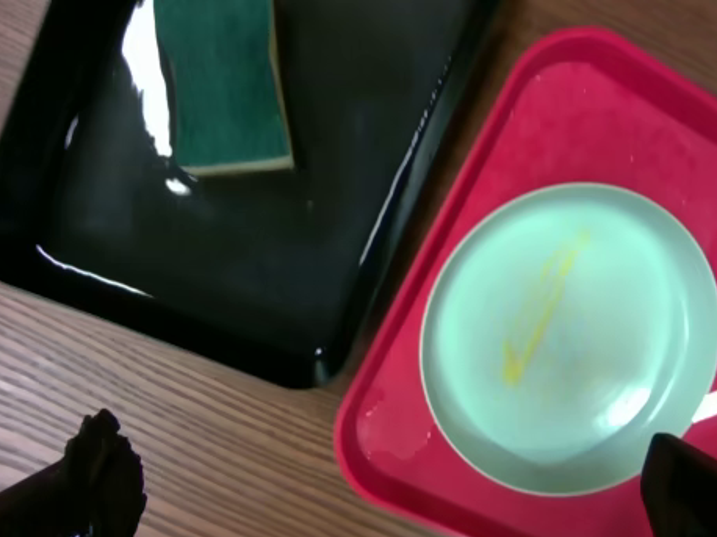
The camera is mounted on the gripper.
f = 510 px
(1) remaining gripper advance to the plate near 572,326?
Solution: 0.197 m
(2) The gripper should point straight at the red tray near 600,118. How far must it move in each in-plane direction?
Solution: right 0.123 m; up 0.028 m
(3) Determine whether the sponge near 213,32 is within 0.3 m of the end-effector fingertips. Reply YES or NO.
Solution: YES
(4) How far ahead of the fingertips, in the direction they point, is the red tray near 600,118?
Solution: 0.240 m
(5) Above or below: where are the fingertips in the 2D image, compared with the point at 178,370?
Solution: below
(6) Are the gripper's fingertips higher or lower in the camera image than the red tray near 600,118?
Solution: lower
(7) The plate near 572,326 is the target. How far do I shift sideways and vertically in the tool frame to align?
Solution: right 0.111 m; down 0.088 m
